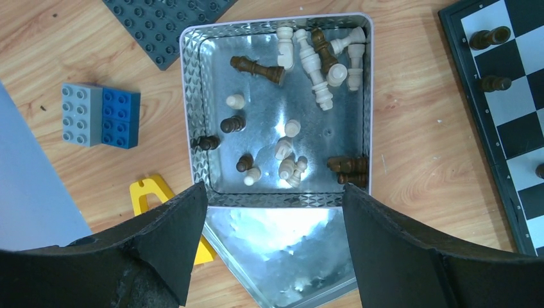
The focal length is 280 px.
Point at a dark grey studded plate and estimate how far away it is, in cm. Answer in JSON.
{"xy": [155, 19], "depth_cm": 28.6}
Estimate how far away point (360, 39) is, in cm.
25.9
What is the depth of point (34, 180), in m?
0.34
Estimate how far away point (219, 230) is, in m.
0.35
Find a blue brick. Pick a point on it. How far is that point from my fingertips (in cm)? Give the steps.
Where the fingertips would meet: pixel (274, 189), depth ≈ 14.9 cm
Blue brick: pixel (119, 131), depth ≈ 30.8 cm
Ahead = object depth − fingertip depth = 30.8 − 14.9 = 15.9 cm
Right of the fingertips ≈ -17.4 cm
Down from the fingertips ≈ -4.6 cm
Total distance = √(ahead² + right² + down²) = √(15.9² + (-17.4)² + (-4.6)²) = 24.0 cm
